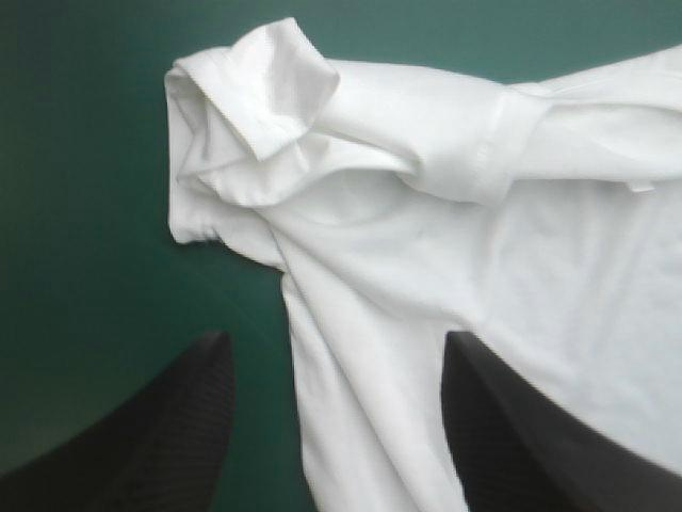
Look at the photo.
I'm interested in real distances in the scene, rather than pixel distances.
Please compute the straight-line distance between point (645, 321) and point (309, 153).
About 0.213 m
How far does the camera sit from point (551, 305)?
About 0.300 m
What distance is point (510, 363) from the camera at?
About 0.293 m
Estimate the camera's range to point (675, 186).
About 0.313 m
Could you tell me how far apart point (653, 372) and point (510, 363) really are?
About 0.085 m
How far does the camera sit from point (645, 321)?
About 0.304 m
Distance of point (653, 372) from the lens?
About 0.303 m
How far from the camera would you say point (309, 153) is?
About 0.279 m
